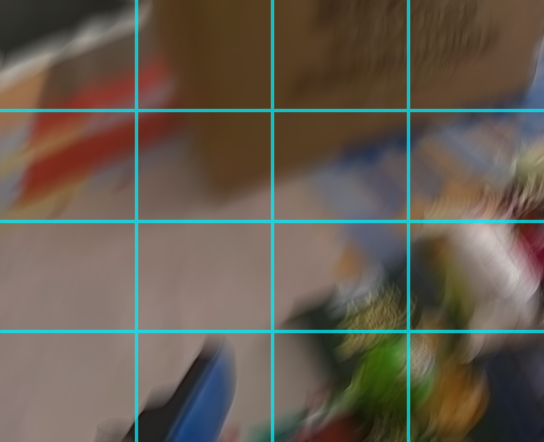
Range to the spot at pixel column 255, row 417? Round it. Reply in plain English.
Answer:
Seen from the camera, the spot at pixel column 255, row 417 lies at a depth of 16 cm.
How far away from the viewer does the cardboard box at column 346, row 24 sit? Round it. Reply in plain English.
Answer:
From the lens, the cardboard box at column 346, row 24 is about 21 cm away.
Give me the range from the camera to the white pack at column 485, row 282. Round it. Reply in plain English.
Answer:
Seen from the camera, the white pack at column 485, row 282 lies at a depth of 15 cm.
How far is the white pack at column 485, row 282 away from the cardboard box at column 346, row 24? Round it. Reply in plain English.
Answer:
From the white pack at column 485, row 282 to the cardboard box at column 346, row 24 it is 14 cm.
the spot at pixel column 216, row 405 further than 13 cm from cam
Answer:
no
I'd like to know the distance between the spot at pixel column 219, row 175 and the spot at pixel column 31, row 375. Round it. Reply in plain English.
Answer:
The direct distance between the spot at pixel column 219, row 175 and the spot at pixel column 31, row 375 works out to 14 cm.
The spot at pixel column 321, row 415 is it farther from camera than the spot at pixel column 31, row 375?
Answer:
no
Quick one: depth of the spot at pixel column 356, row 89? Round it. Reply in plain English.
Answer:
The spot at pixel column 356, row 89 is at a depth of 24 cm.
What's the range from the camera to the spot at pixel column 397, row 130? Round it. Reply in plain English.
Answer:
The camera is separated from the spot at pixel column 397, row 130 by 27 cm.
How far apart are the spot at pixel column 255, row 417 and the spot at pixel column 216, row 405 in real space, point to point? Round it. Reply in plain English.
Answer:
The Euclidean distance from the spot at pixel column 255, row 417 to the spot at pixel column 216, row 405 measures 7 cm.
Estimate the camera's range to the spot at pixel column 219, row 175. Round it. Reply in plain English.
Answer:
The depth of the spot at pixel column 219, row 175 is 24 cm.
